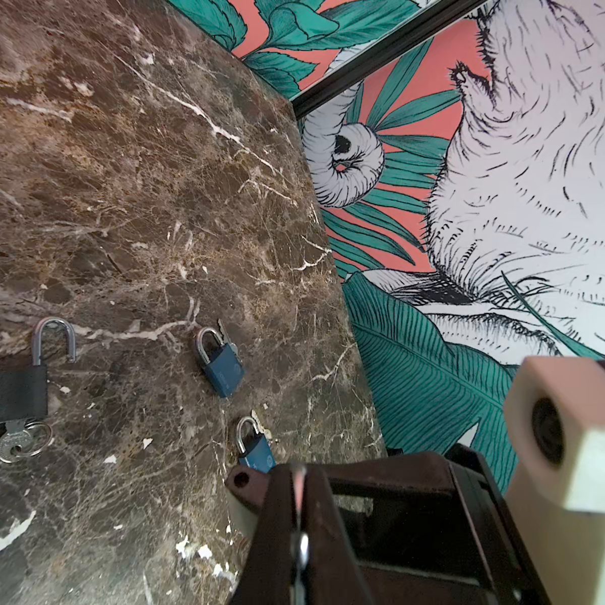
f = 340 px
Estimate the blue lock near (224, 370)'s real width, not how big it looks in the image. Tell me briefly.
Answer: Probably around 3.8 centimeters.
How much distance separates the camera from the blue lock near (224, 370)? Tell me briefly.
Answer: Its depth is about 32.3 centimeters.
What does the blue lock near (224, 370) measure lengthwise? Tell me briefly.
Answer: 6.4 centimeters, roughly.
